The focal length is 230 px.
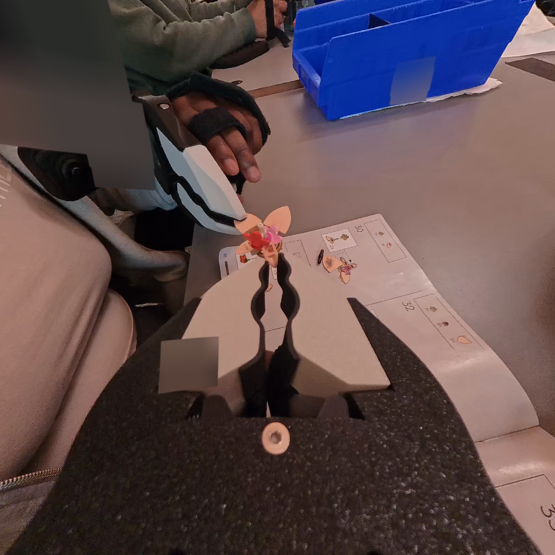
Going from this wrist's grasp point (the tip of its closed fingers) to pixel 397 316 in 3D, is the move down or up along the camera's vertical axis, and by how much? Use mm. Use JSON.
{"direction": "down", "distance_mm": 41}

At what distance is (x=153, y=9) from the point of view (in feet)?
1.786

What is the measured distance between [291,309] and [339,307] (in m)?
0.020

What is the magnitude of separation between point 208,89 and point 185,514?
0.786 ft

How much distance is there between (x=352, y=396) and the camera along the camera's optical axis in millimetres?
62

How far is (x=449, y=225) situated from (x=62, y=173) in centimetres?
33.7

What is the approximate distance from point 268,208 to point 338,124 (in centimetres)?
22.4

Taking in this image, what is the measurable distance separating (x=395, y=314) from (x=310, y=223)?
0.129 m

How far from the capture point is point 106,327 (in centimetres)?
23.1

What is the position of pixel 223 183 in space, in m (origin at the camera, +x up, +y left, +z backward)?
(0.059, 0.034, -0.146)

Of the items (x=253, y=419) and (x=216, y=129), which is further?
(x=216, y=129)

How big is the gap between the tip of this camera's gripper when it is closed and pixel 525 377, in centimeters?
17.6

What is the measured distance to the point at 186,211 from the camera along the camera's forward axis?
0.221 metres

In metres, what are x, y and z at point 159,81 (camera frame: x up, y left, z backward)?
(0.526, 0.318, -0.626)

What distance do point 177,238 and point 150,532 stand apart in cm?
34.2

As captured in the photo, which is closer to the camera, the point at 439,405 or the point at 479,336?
the point at 439,405

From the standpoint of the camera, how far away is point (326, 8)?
1.358 feet

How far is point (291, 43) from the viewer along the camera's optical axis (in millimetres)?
688

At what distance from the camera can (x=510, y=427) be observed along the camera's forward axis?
0.440ft

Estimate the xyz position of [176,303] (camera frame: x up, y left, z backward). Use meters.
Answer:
(-0.039, 0.155, -0.356)

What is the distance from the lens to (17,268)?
159mm

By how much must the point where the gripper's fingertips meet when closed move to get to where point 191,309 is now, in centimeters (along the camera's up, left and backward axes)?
(-2.2, 3.1, 5.5)

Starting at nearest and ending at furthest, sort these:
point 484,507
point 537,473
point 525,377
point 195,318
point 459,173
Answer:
point 484,507, point 195,318, point 537,473, point 525,377, point 459,173

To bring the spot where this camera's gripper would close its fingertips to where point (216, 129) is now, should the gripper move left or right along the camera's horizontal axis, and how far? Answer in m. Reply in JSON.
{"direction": "left", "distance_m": 0.042}

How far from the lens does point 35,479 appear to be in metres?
0.132

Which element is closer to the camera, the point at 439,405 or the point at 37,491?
the point at 439,405

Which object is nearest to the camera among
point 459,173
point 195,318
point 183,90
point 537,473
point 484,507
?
point 484,507
